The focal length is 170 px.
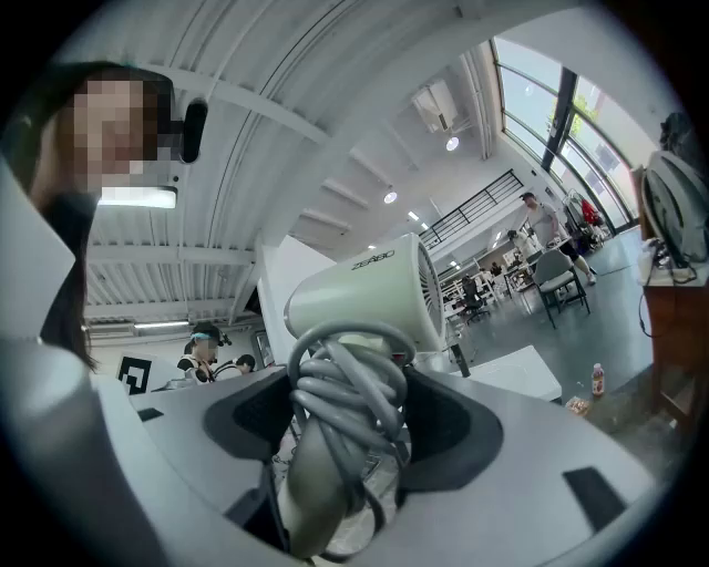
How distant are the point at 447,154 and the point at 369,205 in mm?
3880

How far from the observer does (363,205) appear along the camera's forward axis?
6.707 m

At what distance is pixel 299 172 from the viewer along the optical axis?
4.536 feet

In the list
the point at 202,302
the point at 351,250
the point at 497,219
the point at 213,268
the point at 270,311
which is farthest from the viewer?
the point at 351,250

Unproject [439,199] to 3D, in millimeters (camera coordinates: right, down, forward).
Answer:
(3485, -3445, 5723)

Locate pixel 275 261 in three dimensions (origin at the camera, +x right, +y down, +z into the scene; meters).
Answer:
(-0.944, -0.313, 1.970)

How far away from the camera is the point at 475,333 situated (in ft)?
8.729

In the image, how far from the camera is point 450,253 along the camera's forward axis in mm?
5481

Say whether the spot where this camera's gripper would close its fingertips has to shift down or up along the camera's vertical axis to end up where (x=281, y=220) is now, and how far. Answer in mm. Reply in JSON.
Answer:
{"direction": "up", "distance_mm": 812}

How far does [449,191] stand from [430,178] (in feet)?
3.009

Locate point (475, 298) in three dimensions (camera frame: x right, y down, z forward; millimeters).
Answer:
(3166, 292, 3665)

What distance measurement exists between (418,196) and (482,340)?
20.061ft

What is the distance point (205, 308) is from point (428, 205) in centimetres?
850.3

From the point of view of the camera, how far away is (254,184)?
137.7 centimetres

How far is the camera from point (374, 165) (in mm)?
5066

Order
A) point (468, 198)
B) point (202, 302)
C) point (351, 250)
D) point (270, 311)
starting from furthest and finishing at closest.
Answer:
point (351, 250) → point (468, 198) → point (202, 302) → point (270, 311)

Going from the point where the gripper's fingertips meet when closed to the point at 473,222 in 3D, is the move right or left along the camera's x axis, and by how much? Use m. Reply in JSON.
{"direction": "right", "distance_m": 4.135}

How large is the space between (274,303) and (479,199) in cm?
684.4

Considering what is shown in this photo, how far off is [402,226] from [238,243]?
7656mm

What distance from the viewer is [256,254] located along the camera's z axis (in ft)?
6.739

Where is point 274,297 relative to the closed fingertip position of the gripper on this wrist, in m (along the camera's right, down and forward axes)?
(-0.848, 0.063, 1.658)

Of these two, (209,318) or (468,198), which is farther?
(468,198)

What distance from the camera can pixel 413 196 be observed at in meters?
6.260

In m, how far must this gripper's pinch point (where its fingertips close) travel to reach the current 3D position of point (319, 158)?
1.648

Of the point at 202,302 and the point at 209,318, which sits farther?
the point at 209,318

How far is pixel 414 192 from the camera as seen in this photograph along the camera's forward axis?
20.240 feet

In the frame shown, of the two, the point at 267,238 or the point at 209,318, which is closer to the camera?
the point at 267,238
